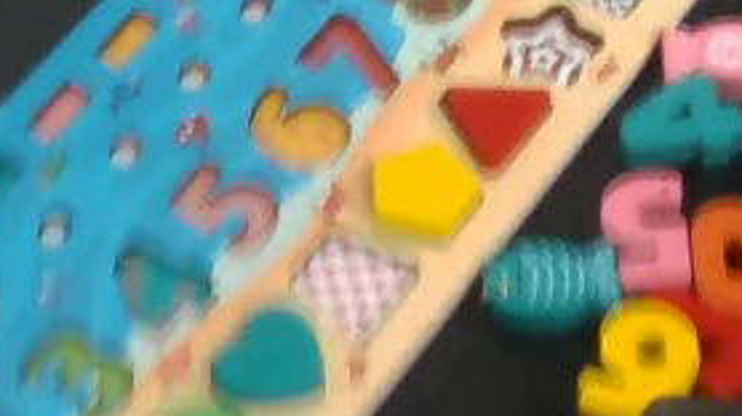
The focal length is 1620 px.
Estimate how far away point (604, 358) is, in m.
0.472
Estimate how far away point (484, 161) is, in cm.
52.5
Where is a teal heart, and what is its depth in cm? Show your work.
Position in the image: (270, 364)
Edge pixels: (220, 356), (318, 356)
Size in pixels = 318 - 220 = 98 px
Real size ≈ 3.0 cm
Distance from the camera = focal length · real size / size in pixels = 1620 · 3.0 / 98 = 49.6 cm
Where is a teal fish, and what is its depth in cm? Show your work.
Position in the image: (543, 286)
Edge pixels: (484, 285), (620, 285)
Size in pixels = 620 - 484 = 136 px
Real size ≈ 3.9 cm
Distance from the camera = focal length · real size / size in pixels = 1620 · 3.9 / 136 = 46.5 cm
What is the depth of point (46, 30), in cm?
60.4
